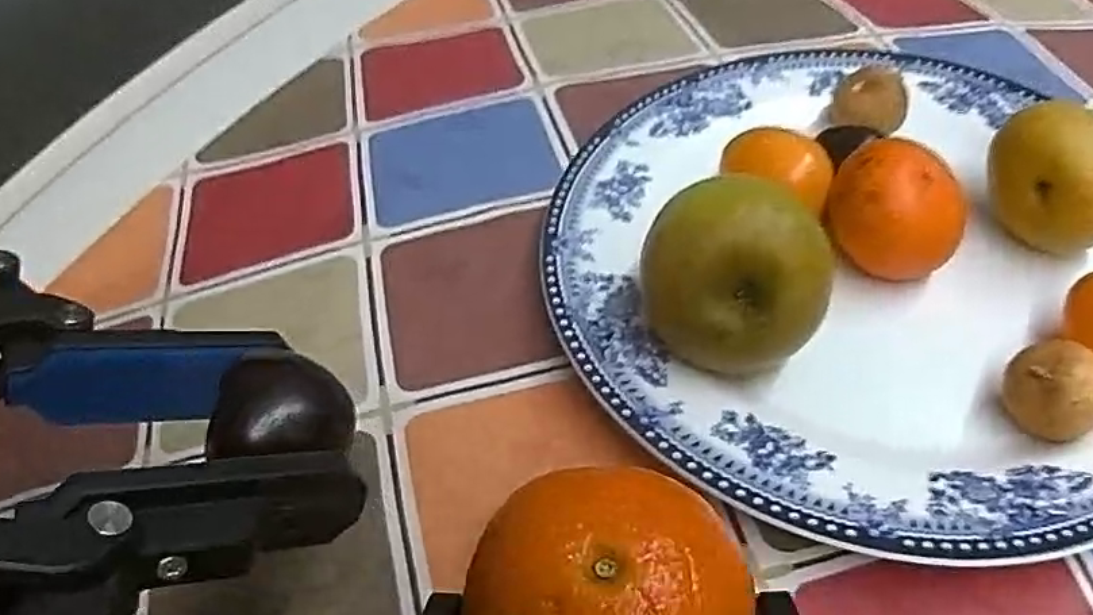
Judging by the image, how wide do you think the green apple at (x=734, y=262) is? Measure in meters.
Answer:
0.046 m
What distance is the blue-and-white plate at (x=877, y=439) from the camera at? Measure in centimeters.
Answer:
19.9 cm
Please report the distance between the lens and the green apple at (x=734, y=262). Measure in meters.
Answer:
0.189 m
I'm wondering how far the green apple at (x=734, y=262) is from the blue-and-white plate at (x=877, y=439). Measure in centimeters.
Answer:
5.7 cm
